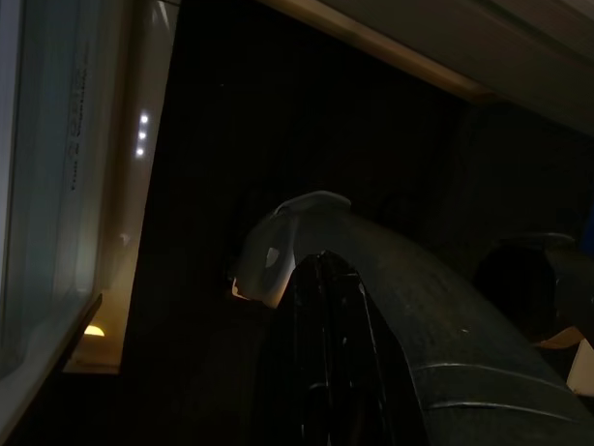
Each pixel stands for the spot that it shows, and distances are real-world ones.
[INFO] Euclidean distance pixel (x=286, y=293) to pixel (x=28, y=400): 12.3 inches
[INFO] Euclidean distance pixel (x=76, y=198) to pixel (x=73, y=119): 4.1 inches
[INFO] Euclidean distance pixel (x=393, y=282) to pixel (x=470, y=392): 2.2 inches
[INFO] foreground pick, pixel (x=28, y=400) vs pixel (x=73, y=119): Pixel (x=28, y=400)
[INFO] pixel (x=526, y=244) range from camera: 14.1 inches
